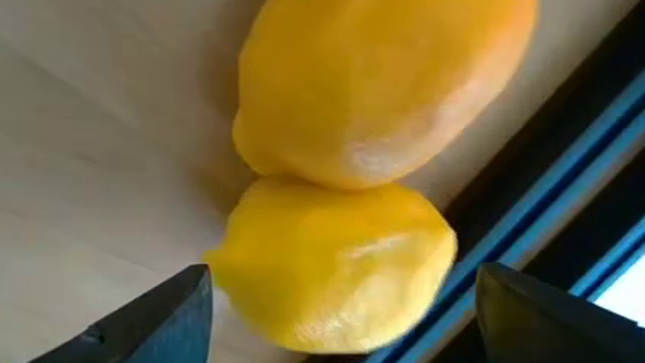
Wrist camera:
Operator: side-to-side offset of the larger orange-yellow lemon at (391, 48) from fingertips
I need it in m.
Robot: 0.008 m to the right.
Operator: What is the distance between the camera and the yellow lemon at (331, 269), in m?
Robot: Roughly 0.115 m.
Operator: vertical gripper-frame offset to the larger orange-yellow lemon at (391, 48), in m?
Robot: 0.051 m up.
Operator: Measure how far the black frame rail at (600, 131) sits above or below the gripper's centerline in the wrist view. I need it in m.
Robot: 0.024 m up.
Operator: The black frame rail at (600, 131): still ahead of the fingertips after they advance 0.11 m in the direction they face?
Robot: No.
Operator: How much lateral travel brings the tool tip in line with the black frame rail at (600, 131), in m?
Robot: 0.085 m to the right.
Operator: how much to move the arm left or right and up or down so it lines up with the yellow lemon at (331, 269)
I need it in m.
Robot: 0.001 m to the left / 0.002 m up.
